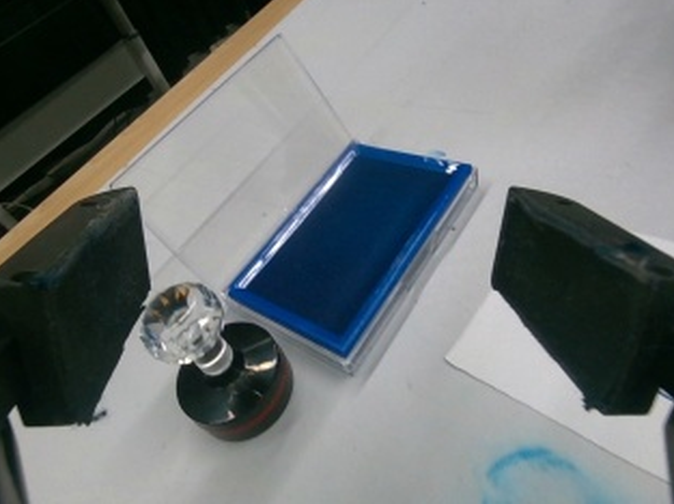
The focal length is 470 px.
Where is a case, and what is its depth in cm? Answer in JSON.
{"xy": [302, 218], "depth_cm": 27.9}
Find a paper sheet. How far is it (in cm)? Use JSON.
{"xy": [498, 354], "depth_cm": 20.4}
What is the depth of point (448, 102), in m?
0.333
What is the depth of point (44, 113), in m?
1.615
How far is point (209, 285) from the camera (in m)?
0.291
